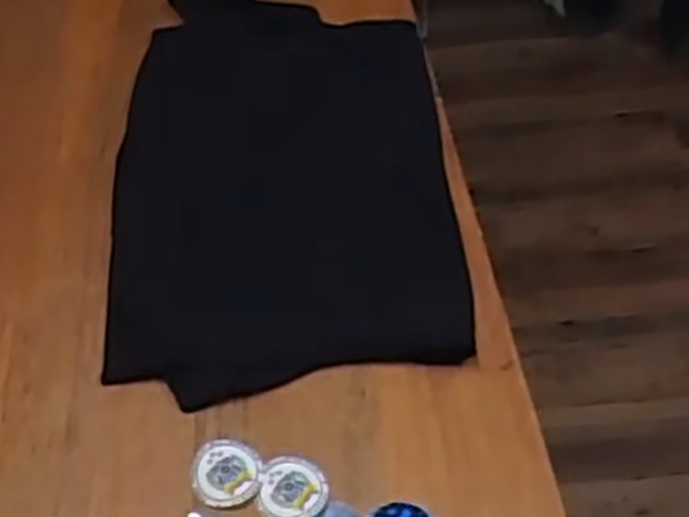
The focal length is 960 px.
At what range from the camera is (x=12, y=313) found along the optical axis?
925 mm

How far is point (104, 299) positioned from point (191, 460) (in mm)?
203

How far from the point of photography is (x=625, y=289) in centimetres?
197.4

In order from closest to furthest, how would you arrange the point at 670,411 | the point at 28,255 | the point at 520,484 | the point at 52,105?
the point at 520,484 < the point at 28,255 < the point at 52,105 < the point at 670,411

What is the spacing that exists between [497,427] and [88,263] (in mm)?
432

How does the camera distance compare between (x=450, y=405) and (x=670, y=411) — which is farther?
(x=670, y=411)

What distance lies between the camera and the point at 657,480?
67.02 inches

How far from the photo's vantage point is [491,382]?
2.903 feet

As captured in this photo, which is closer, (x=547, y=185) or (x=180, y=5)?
(x=180, y=5)

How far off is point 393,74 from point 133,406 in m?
0.562

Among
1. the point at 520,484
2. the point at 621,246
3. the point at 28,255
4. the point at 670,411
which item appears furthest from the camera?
the point at 621,246

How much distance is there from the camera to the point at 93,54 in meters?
1.171

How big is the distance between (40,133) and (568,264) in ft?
4.007

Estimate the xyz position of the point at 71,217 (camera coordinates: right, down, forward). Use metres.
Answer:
(-0.289, -0.044, 1.007)

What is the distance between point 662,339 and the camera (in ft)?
6.212

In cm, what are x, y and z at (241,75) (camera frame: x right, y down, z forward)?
(-12.9, -22.9, 119.6)

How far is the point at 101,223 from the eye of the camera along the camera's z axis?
1011 mm

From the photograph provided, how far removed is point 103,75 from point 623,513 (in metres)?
1.130

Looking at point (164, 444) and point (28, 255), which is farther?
point (28, 255)

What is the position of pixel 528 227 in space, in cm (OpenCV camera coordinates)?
(38.3, -6.5, 202.8)

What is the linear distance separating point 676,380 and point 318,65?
1.027 m

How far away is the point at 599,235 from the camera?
2.048 metres

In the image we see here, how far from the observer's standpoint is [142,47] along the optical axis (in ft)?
3.861
